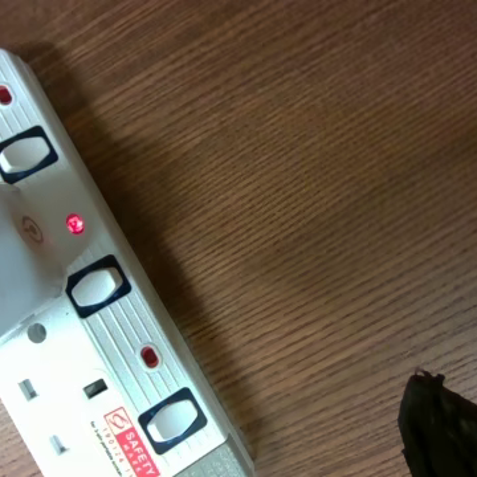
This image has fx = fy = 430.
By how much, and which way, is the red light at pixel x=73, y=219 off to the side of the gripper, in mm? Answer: The left/right gap between the gripper fingers and the red light at pixel x=73, y=219 measures 43 mm to the left.
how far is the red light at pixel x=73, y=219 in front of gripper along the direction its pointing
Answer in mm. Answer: Moving straight along its axis, the tool tip reaches the level of the red light at pixel x=73, y=219 after 69 mm.
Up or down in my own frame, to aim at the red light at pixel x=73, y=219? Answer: To be aimed dead at the red light at pixel x=73, y=219, I should move in my camera view up.
